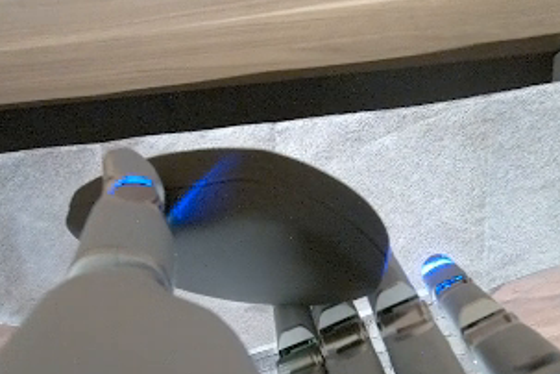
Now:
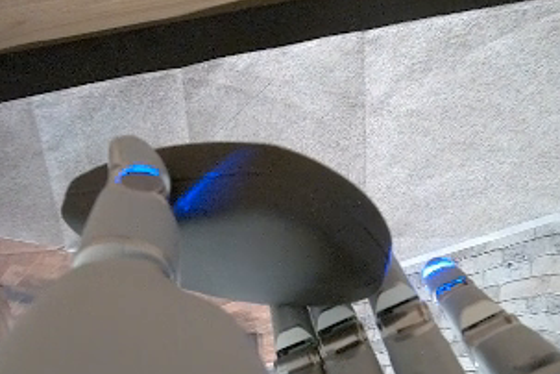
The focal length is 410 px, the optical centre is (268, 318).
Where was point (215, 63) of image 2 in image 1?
[134, 141]
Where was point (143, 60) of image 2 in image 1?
[61, 133]
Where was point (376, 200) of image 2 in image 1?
hidden
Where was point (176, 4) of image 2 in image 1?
[96, 86]
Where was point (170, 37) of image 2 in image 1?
[91, 115]
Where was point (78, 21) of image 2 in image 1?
out of view
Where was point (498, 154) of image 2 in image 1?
[394, 231]
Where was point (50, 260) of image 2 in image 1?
out of view
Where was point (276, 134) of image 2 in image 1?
hidden
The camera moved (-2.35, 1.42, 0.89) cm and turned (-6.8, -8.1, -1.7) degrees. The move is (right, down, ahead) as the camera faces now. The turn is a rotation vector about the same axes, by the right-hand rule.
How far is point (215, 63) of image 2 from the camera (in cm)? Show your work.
Same point in image 1: (134, 141)
Lens distortion: small, but non-square pixels can throw off triangulation
Estimated depth ≈ 47.2 cm
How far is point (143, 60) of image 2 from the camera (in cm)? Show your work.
Same point in image 1: (61, 133)
Lens distortion: small, but non-square pixels can throw off triangulation
Estimated depth ≈ 53.0 cm
